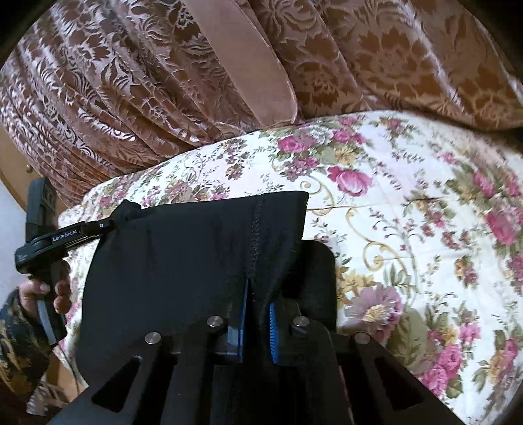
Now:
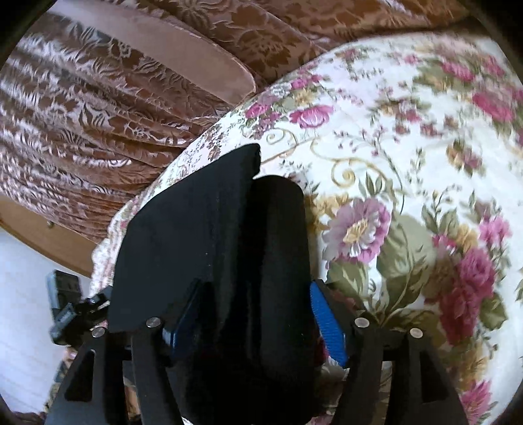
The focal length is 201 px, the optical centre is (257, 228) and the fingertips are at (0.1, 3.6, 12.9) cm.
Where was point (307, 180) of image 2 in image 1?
[340, 251]
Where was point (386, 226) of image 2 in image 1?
[397, 315]
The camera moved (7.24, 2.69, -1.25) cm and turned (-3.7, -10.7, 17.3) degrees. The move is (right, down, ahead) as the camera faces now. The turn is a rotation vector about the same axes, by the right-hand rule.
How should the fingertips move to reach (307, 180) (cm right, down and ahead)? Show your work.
Match in image 1: (340, 251)
Lens distortion: small
Without the rotation = (340, 251) rotated by (3.7, 10.7, -17.3) degrees = (389, 205)
Disparity in x = 389 - 307 = 82 px
Pixels from centre = 389 - 257 = 132 px
Depth = (focal length × move right - pixels from centre × move ahead) / disparity = (201 × 7.24 - 132 × (-1.25)) / 82 = (1455.24 - (-165)) / 82 = 1620.24 / 82 = 19.8 cm
Right of the camera ≈ 5.2 cm
Down from the camera ≈ -4.9 cm
Offset = (right, down, depth) - fingertips = (5.2, -4.9, 19.8) - (0.1, 3.6, 12.9) = (5.1, -8.5, 6.9) cm
Between the fingers? no
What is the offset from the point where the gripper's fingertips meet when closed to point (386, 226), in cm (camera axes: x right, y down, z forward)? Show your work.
Match in image 1: (397, 315)
Lens distortion: too large to triangulate
Depth ≈ 12.4 cm
Right of the camera ≈ 9.3 cm
Down from the camera ≈ -0.1 cm
Offset = (right, down, depth) - fingertips = (9.3, -0.1, 12.4) - (0.1, 3.6, 12.9) = (9.2, -3.7, -0.5) cm
Between the fingers? no
